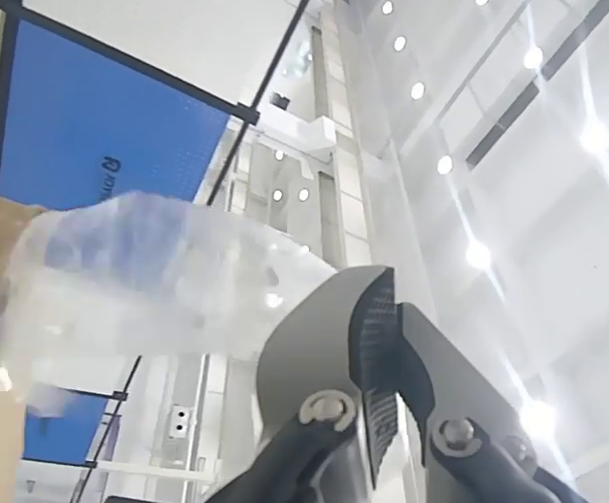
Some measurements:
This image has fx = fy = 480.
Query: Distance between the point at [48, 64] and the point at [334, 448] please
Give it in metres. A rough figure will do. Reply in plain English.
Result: Estimated: 2.7 m.
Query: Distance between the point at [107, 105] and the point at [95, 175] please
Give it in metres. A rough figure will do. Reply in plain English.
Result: Estimated: 0.4 m.
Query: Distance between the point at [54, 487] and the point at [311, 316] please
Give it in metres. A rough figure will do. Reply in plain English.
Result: Estimated: 5.7 m.
